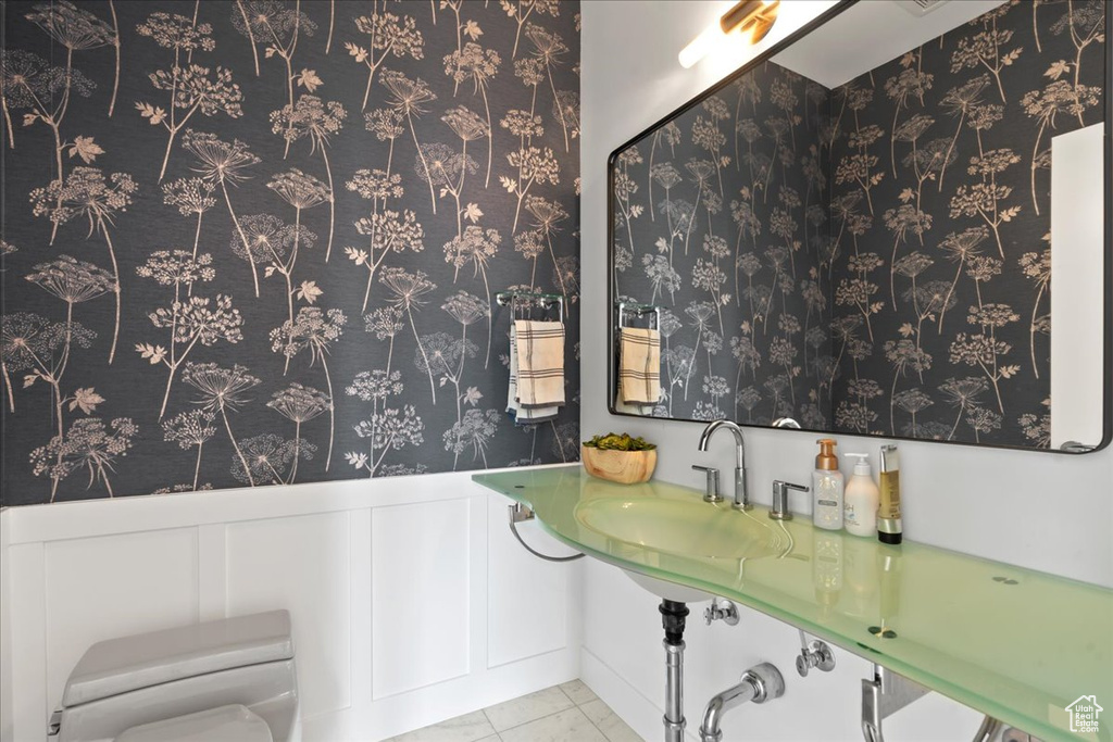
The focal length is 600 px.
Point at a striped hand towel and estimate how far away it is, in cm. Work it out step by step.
Position in the image: (512, 392)
Edge pixels: (510, 326), (534, 424)
Size in pixels = √((534 − 510)² + (424 − 326)²) = 101 px
Actual size ≈ 32.7 cm
Depth = focal length × actual size / size in pixels = 600 × 32.7 / 101 = 194.3 cm
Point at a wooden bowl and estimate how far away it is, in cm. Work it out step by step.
Position in the image: (618, 464)
Edge pixels: (580, 457), (655, 467)
Size in pixels = √((655 − 580)² + (467 − 457)²) = 76 px
Actual size ≈ 21.9 cm
Depth = focal length × actual size / size in pixels = 600 × 21.9 / 76 = 172.9 cm
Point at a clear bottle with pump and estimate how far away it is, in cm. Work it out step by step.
Position in the image: (827, 489)
Edge pixels: (826, 438), (827, 529)
Size in pixels = √((827 − 826)² + (529 − 438)²) = 91 px
Actual size ≈ 18.6 cm
Depth = focal length × actual size / size in pixels = 600 × 18.6 / 91 = 122.6 cm
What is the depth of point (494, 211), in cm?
199.0
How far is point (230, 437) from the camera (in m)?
1.630
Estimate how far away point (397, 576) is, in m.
1.819
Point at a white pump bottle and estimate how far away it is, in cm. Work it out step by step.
Position in the image: (861, 500)
Edge pixels: (861, 536), (862, 454)
Size in pixels = √((862 − 861)² + (536 − 454)²) = 82 px
Actual size ≈ 15.9 cm
Depth = focal length × actual size / size in pixels = 600 × 15.9 / 82 = 116.3 cm
